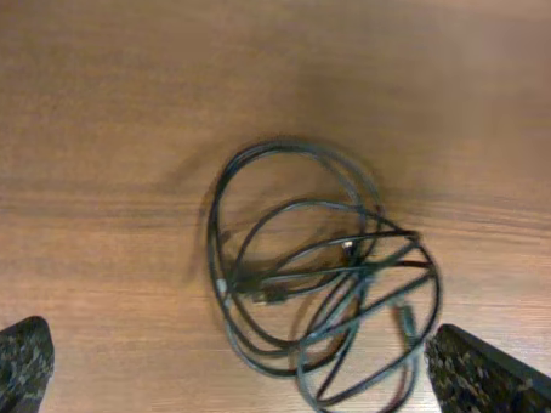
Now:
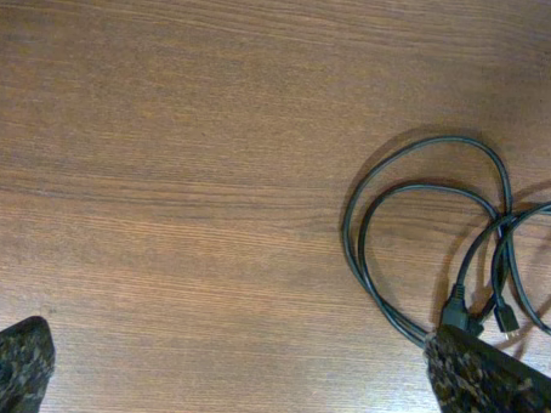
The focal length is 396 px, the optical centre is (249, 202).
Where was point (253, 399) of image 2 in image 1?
[208, 394]
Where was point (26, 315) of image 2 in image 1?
out of view
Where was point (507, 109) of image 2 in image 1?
[417, 121]
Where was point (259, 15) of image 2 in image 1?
[198, 44]
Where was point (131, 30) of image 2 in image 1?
[81, 58]
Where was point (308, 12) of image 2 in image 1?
[242, 41]
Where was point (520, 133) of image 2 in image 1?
[428, 140]
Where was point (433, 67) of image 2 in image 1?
[353, 86]
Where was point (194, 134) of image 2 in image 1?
[143, 150]
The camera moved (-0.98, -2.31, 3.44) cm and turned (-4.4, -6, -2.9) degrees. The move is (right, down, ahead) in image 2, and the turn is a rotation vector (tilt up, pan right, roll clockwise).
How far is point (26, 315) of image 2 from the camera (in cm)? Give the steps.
In image 1: out of view, so can't triangulate
Depth: about 33.3 cm
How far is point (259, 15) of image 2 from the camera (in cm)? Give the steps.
In image 1: (198, 44)
Lens distortion: small
Without the rotation = (198, 44) rotated by (4.4, 6, 2.9) degrees = (248, 7)
Parallax in x = 248 - 259 = -11 px
Pixels from centre = 248 - 249 = -1 px
Depth = (focal length * move right - pixels from centre * move ahead) / parallax = (396 * (-0.98) - (-1) * 3.44) / (-11) = (-388.08 - (-3.44)) / (-11) = -384.64 / (-11) = 35.0 cm
